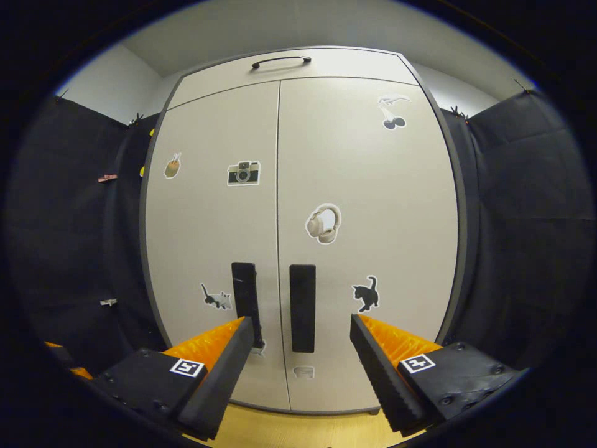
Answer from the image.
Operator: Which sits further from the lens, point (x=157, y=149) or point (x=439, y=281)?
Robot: Point (x=157, y=149)
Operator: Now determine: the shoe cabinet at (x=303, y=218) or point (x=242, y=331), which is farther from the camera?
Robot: The shoe cabinet at (x=303, y=218)
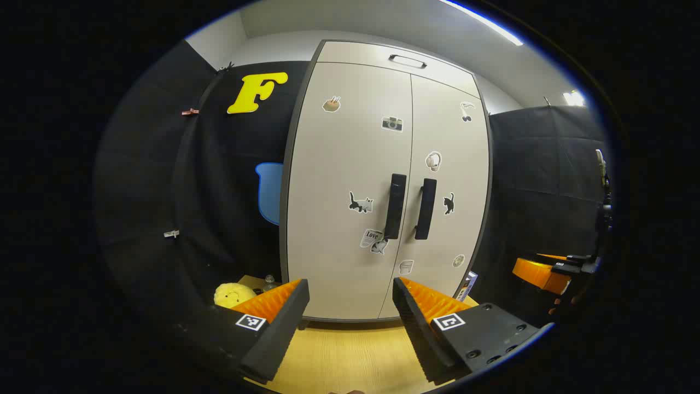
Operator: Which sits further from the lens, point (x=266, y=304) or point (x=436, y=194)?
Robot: Point (x=436, y=194)
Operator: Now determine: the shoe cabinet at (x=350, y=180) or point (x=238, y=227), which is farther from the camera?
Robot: Point (x=238, y=227)
